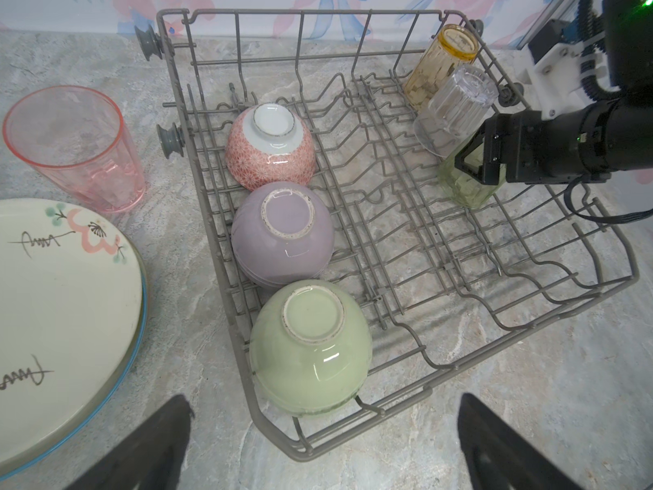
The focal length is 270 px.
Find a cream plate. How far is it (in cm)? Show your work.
Position in the image: (23, 305)
Endpoints: (42, 199), (42, 457)
Size in pixels = 457 − 199 = 258 px
True size ≈ 20.0 cm
Distance from the camera = focal length × true size ÷ size in pixels = 270 × 20.0 ÷ 258 = 20.9 cm
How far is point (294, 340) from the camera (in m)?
0.208
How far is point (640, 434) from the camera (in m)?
0.344
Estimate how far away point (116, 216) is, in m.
0.302
